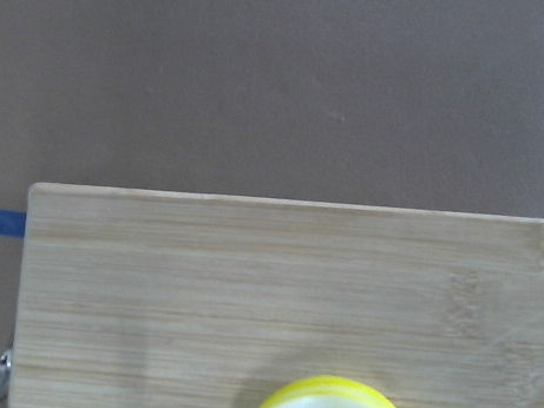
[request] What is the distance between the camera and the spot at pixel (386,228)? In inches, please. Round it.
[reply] 8 in.
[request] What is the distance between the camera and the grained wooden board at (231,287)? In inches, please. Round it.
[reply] 8 in.
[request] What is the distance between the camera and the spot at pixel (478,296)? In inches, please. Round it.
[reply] 7 in.
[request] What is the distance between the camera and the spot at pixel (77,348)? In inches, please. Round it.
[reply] 8 in.
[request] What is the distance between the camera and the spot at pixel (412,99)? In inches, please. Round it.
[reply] 8 in.
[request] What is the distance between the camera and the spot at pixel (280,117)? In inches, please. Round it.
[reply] 8 in.
